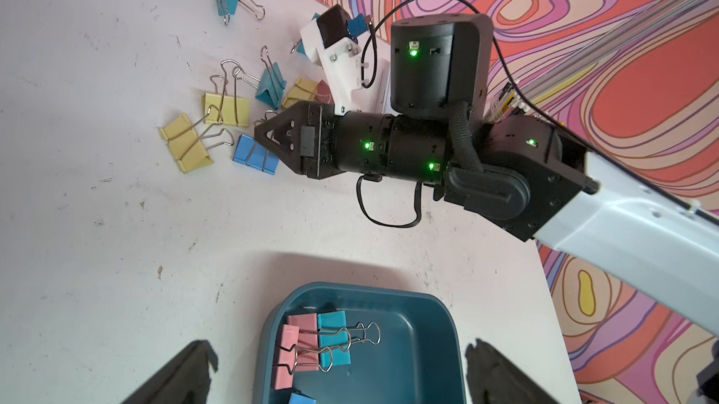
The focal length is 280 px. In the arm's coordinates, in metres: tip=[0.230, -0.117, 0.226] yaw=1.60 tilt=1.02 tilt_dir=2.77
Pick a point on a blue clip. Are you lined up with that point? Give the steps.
Blue clip: pixel (251, 154)
Going straight down, the gripper lands at: (213, 345)
Error right in the image ~ 0.006 m
Error up in the image ~ 0.189 m
Image right, in the arm's axes = (cos(yaw), sin(yaw)) = (cos(1.60), sin(1.60)) = (-0.029, 1.000)
Image up, in the arm's axes = (-sin(yaw), cos(yaw)) = (-1.000, -0.029)
Move = error right * image right + error up * image up = 0.006 * (-0.029, 1.000) + 0.189 * (-1.000, -0.029) = (-0.189, 0.001) m
Goal = tip + move = (0.230, -0.117) + (-0.189, 0.001) = (0.041, -0.116) m
Distance to move = sqrt((-0.189)**2 + 0.001**2) = 0.189 m
Lined up (within 0.02 m)? 0.189 >= 0.02, so no
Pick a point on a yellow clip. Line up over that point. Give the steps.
Yellow clip: pixel (209, 99)
Going straight down, the gripper lands at: (213, 345)
Error right in the image ~ -0.050 m
Error up in the image ~ 0.237 m
Image right, in the arm's axes = (cos(yaw), sin(yaw)) = (cos(1.60), sin(1.60)) = (-0.029, 1.000)
Image up, in the arm's axes = (-sin(yaw), cos(yaw)) = (-1.000, -0.029)
Move = error right * image right + error up * image up = -0.050 * (-0.029, 1.000) + 0.237 * (-1.000, -0.029) = (-0.236, -0.057) m
Goal = tip + move = (0.230, -0.117) + (-0.236, -0.057) = (-0.006, -0.174) m
Distance to move = sqrt((-0.236)**2 + (-0.057)**2) = 0.243 m
Lined up already (within 0.02 m)? 0.243 >= 0.02, so no
